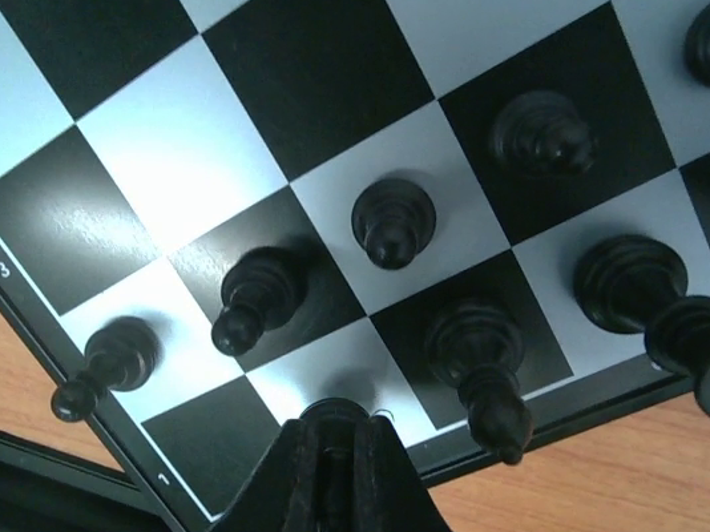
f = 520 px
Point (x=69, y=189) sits 0.106 metres from the camera.
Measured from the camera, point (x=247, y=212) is 0.104 metres away.
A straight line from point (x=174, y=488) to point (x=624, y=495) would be 0.118 metres long.
